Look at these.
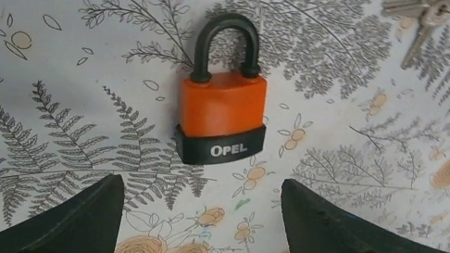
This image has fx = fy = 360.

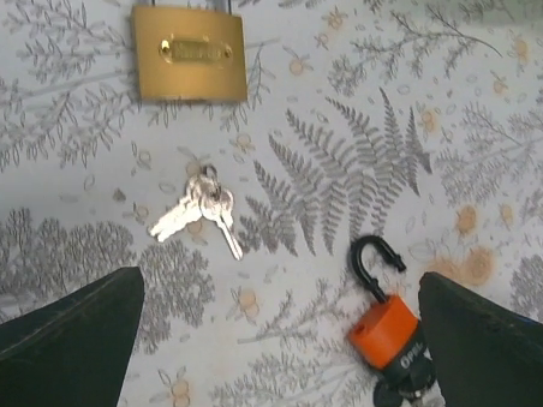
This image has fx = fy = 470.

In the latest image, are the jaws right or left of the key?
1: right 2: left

2

